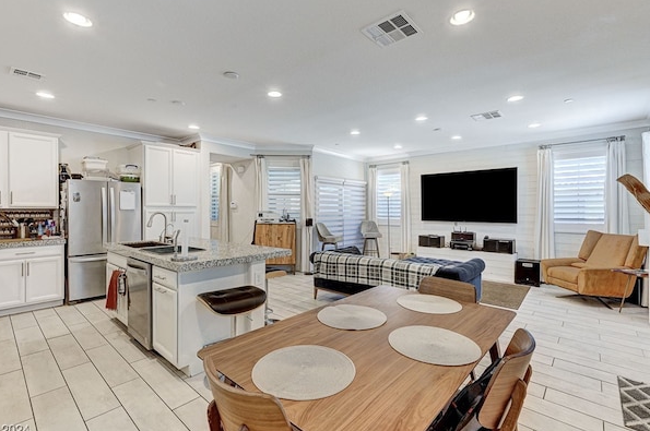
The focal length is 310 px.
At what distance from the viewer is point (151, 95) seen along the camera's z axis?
141 inches

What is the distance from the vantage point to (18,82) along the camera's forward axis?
3.18m

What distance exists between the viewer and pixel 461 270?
10.6 feet

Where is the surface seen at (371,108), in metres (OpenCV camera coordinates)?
(0.62, -1.42, 4.15)

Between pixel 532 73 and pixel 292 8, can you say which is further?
pixel 532 73

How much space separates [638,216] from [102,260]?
26.5 feet

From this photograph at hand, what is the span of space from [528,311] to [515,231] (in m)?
2.40

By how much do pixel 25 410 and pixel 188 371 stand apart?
3.25 ft

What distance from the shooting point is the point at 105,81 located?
316 cm

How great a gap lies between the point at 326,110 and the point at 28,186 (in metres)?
4.07

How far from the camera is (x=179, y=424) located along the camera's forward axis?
76.9 inches

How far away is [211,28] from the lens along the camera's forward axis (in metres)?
2.27

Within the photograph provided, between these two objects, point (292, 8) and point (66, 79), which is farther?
point (66, 79)

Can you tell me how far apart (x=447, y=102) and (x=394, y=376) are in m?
3.62

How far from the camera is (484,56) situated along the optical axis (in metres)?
2.71

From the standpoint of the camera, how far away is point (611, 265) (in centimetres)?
447

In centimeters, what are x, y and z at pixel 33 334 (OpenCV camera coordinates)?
(-305, 124, 322)

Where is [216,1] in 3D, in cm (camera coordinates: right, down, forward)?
(-69, -137, 197)

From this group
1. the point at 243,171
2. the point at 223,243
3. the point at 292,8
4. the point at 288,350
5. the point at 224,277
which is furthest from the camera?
the point at 243,171

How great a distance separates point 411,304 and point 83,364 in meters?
2.75

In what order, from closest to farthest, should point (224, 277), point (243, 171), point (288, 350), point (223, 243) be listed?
1. point (288, 350)
2. point (224, 277)
3. point (223, 243)
4. point (243, 171)

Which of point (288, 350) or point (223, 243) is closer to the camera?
point (288, 350)

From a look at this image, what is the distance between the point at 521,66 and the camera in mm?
2907
